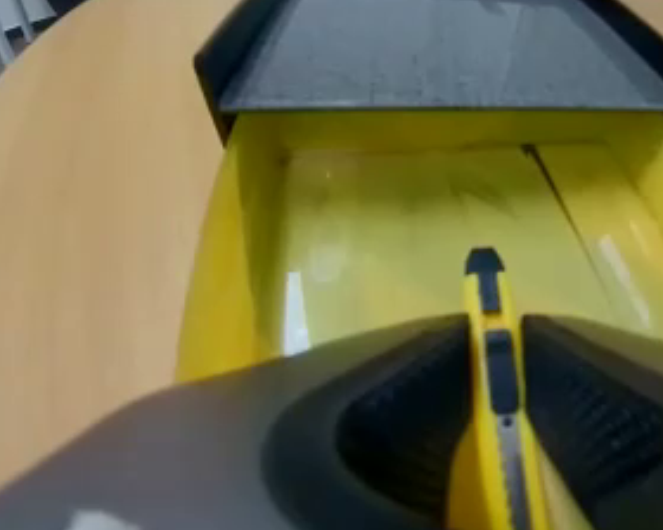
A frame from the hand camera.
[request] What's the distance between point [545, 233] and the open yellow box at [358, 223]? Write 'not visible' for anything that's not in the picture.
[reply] 0.084 meters.
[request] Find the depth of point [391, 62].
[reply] 0.125 meters.
